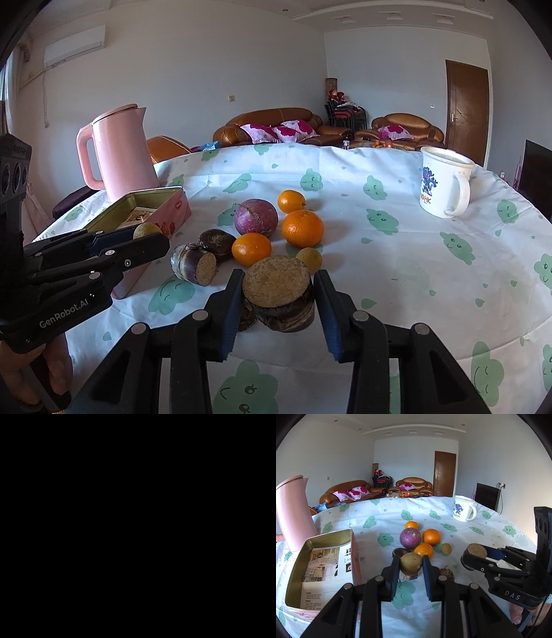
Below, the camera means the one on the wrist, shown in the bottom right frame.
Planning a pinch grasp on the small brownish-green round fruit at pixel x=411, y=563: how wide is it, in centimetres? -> 2.2 cm
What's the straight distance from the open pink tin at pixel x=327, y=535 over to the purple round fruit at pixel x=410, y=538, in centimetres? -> 21.2 cm
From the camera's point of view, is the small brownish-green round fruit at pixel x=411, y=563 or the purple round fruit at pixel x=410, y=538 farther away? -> The purple round fruit
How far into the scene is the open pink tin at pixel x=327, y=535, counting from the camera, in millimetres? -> 208 mm
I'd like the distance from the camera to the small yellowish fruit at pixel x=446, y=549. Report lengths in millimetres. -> 227 mm
